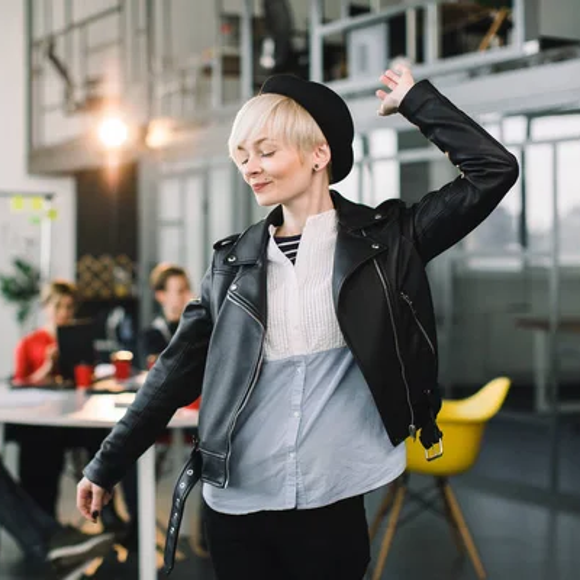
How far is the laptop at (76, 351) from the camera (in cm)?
470.7
